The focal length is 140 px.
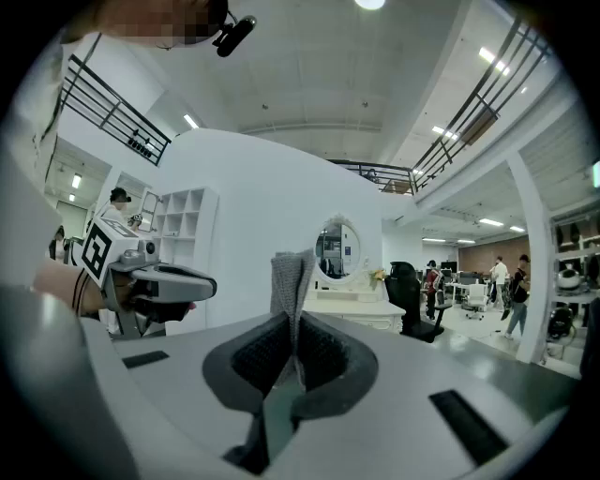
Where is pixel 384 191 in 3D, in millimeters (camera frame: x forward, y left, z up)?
(3259, -2256, 1310)

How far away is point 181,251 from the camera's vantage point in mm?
1556

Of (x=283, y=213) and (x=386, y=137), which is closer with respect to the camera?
(x=283, y=213)

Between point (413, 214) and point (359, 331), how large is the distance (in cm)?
414.2

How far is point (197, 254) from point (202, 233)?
0.253m

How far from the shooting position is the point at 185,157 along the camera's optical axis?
2.015 m

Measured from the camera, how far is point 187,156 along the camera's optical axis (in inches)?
78.95

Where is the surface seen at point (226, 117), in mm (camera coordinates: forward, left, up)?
(3645, 2496, 4299)

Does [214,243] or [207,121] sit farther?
[207,121]

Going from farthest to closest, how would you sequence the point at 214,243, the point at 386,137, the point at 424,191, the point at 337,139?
1. the point at 337,139
2. the point at 386,137
3. the point at 424,191
4. the point at 214,243

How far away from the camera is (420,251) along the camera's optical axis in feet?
12.467

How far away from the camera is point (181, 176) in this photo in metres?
1.919

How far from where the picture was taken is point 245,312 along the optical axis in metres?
1.446

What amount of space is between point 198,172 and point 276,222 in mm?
1679

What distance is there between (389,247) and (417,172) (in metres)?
2.303

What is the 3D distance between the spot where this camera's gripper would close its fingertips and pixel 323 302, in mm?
1176

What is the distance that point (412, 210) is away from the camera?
2.942 m

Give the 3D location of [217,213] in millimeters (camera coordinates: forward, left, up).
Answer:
(1697, 1059, 374)

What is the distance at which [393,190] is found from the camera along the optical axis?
318.7cm

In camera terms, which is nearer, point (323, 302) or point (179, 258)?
point (323, 302)

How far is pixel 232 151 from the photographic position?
1.872m

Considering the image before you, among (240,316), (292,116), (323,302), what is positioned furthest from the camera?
(292,116)

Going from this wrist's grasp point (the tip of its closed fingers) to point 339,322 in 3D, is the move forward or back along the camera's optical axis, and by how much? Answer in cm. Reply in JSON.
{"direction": "back", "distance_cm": 1.9}

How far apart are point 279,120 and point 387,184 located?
13.967 ft

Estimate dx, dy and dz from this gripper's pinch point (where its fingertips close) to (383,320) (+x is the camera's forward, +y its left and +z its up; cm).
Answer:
(76.8, -63.7, -52.7)

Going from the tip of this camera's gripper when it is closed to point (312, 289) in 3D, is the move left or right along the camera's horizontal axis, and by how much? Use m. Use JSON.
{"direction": "right", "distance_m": 0.143}

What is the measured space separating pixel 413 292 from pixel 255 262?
1.600 metres
